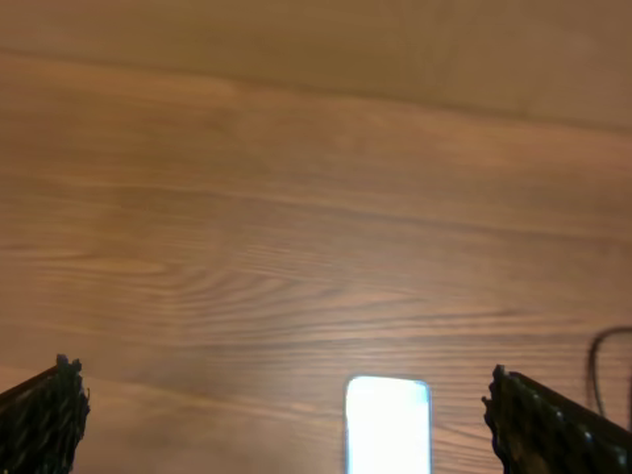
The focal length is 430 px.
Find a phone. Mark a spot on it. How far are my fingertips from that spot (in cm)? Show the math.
Where the fingertips would meet: at (286, 389), depth ≈ 9.5 cm
Phone: at (387, 402), depth ≈ 40.8 cm
Ahead = object depth - fingertip depth = 40.8 - 9.5 = 31.3 cm
Right of the fingertips ≈ 9.4 cm
Down from the fingertips ≈ 12.4 cm
Total distance = √(ahead² + right² + down²) = √(31.3² + 9.4² + 12.4²) = 35.0 cm
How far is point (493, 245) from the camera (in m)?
0.477
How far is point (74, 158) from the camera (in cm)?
49.9
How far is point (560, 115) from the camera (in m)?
0.534
